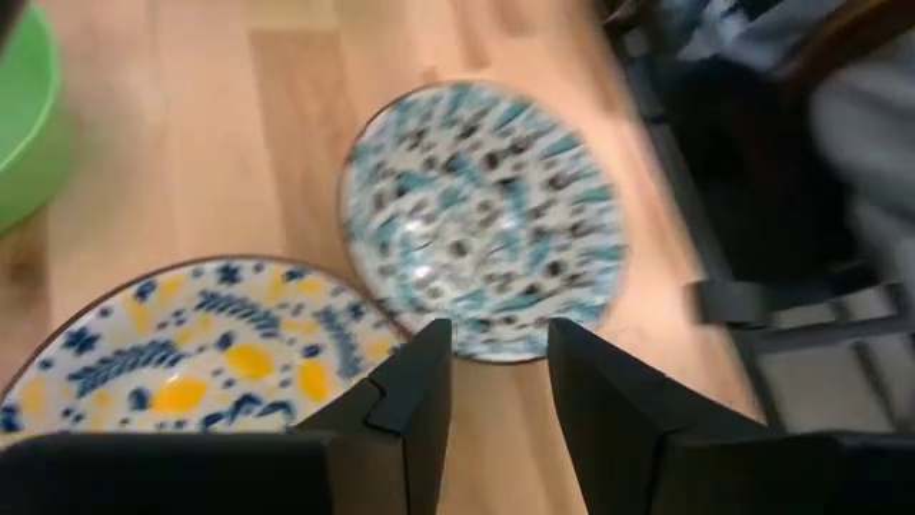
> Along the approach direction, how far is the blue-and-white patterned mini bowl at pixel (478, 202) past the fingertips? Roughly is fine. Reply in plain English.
Along the gripper's pointing direction, the blue-and-white patterned mini bowl at pixel (478, 202) lies ahead of the fingertips by 5 in.
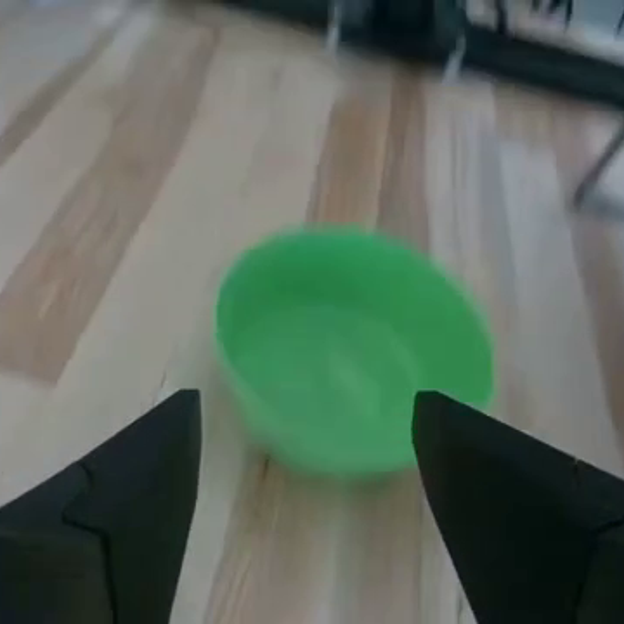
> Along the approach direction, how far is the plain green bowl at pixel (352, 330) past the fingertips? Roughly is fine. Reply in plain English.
Along the gripper's pointing direction, the plain green bowl at pixel (352, 330) lies ahead of the fingertips by 7 in.
